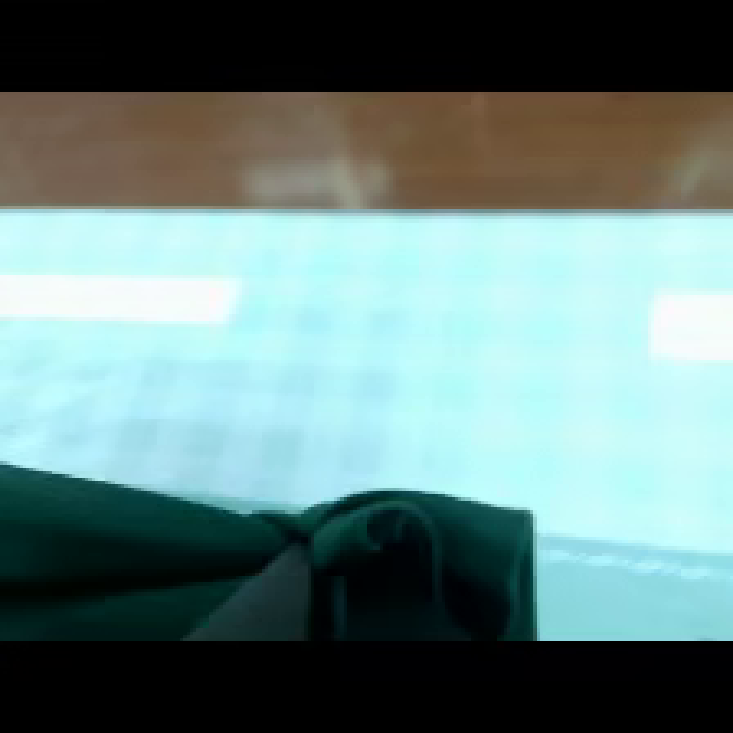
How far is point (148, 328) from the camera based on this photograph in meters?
0.825

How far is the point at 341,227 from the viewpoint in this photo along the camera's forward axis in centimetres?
84.0

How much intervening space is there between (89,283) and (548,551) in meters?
0.588

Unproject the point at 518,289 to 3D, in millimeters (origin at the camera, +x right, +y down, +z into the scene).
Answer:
(201, -118, 752)

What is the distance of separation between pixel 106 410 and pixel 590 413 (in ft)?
1.568

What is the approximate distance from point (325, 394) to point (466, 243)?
22.5 cm

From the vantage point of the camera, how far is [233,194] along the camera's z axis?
0.899 metres

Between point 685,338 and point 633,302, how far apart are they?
6.0 centimetres

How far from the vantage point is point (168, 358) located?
0.799 m

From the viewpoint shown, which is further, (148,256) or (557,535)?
(148,256)

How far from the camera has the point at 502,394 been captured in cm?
69.7

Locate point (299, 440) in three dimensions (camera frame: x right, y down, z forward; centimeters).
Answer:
(-1.8, 3.2, 71.8)

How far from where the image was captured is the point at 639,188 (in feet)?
2.541

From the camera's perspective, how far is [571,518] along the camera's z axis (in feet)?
2.057

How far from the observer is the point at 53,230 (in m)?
0.936

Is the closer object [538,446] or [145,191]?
[538,446]

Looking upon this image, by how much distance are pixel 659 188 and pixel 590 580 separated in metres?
0.422

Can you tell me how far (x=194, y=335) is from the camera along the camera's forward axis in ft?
2.647

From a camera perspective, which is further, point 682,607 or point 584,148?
point 584,148

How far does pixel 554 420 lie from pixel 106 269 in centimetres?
53.6

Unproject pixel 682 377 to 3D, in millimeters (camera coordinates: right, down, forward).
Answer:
(323, -26, 668)
